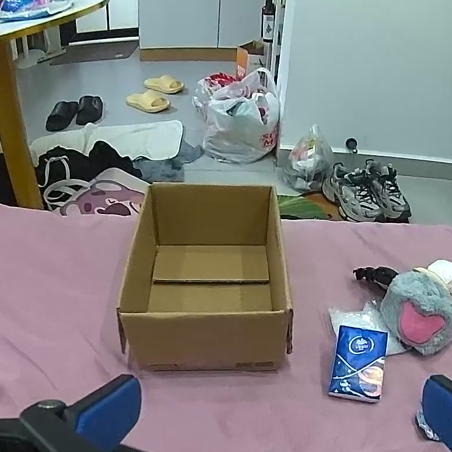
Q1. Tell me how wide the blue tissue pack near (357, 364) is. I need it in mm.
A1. 50

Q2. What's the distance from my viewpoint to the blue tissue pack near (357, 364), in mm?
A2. 417

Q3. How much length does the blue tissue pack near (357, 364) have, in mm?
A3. 72

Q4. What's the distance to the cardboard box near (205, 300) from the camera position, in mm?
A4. 492

